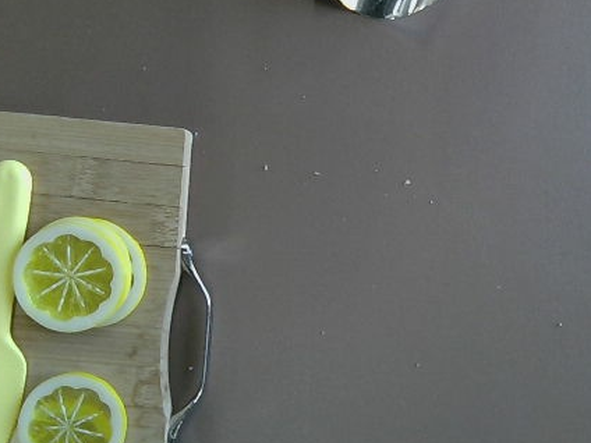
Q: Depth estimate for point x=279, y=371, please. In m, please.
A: 0.372 metres
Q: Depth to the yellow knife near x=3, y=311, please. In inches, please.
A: 13.6 inches
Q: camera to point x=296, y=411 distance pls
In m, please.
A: 0.373 metres
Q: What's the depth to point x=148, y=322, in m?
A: 0.354 metres
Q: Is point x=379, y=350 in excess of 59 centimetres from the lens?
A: nope
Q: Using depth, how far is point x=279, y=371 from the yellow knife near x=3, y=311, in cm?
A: 15.3 centimetres
